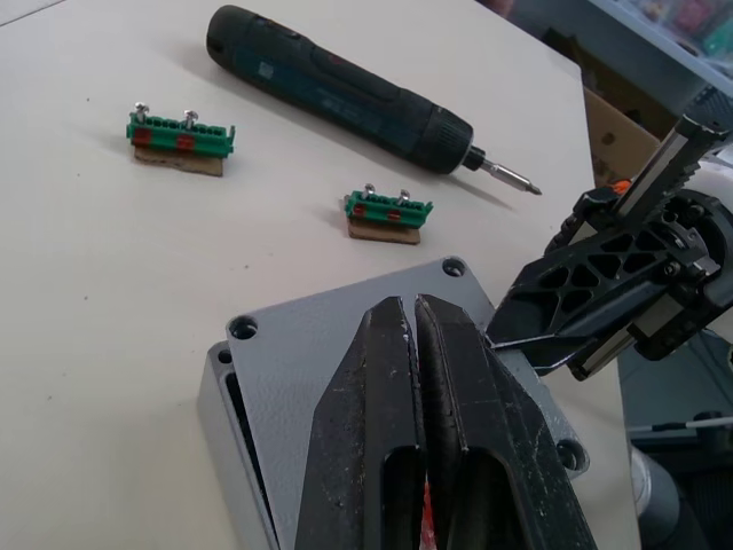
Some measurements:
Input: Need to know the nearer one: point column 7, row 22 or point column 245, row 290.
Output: Point column 245, row 290.
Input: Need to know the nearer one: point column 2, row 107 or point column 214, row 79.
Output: Point column 2, row 107.
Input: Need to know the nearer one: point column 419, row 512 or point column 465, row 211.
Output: Point column 419, row 512.
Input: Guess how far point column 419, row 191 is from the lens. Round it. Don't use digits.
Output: Twenty-nine centimetres.
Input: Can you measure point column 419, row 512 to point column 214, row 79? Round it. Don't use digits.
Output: Twenty-seven centimetres.
